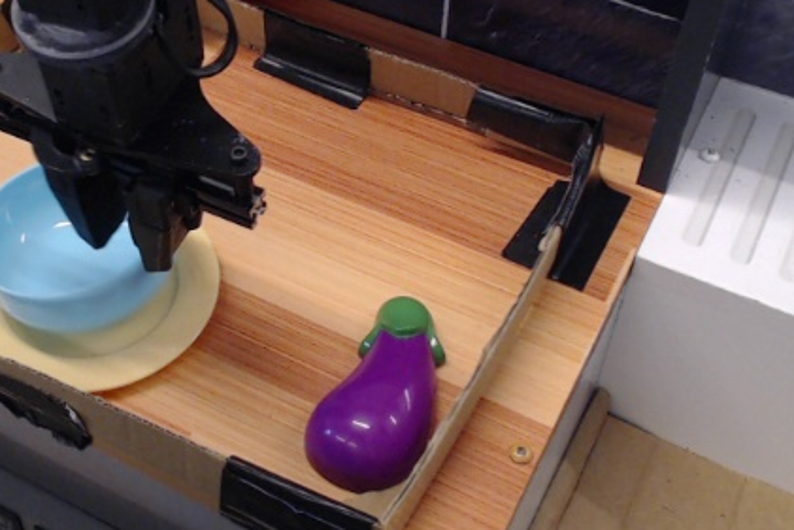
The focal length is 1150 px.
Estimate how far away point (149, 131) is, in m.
0.350
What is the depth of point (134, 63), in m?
0.328
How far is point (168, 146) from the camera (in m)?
0.346
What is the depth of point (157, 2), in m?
0.328
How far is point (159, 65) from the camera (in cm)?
34.3
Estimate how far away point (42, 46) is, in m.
0.311
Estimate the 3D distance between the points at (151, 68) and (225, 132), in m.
0.030
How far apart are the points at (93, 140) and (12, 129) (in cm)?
4.9
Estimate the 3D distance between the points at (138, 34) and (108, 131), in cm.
4.1
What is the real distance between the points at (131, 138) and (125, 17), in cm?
4.3
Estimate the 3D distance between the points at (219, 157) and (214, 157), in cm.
0.2
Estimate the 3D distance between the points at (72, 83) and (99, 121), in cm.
1.5
